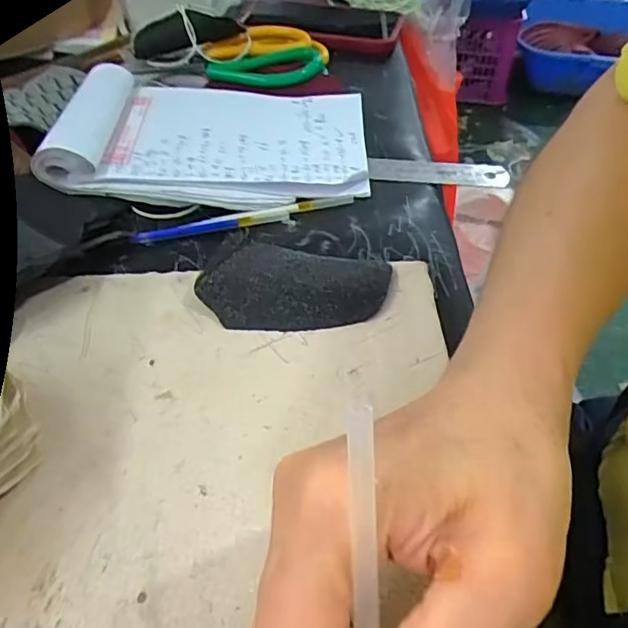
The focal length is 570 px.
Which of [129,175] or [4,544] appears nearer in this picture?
[4,544]

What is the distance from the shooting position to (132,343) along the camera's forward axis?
0.957ft

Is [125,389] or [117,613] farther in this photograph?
[125,389]

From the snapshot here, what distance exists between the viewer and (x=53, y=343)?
295 mm

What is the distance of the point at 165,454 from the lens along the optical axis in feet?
0.82

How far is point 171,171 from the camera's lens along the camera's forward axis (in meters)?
0.41

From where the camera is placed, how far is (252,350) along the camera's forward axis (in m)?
0.29

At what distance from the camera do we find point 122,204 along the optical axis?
1.317ft

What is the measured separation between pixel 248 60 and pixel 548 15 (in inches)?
82.98

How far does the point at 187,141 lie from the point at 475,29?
6.318 ft

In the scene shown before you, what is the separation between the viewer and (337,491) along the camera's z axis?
5.37 inches

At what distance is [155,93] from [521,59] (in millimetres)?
2029

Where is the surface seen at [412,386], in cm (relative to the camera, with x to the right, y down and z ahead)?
(4.7, 3.5, 27.3)

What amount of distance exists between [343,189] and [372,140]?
0.07m

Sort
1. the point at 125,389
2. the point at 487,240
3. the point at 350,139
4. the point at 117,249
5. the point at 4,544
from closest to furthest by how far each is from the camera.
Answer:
the point at 4,544, the point at 125,389, the point at 117,249, the point at 350,139, the point at 487,240

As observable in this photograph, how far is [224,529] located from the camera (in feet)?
0.75

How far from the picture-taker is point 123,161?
1.341 feet

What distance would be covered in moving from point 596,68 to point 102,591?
216.3 cm

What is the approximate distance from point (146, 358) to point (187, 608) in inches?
4.76

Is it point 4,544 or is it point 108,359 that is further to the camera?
point 108,359

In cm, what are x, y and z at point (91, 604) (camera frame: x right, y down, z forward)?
(-8.2, 10.7, 21.1)

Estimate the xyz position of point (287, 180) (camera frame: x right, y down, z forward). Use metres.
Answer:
(-0.019, -0.096, 0.412)

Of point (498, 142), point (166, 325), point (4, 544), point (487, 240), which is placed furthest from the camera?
point (498, 142)
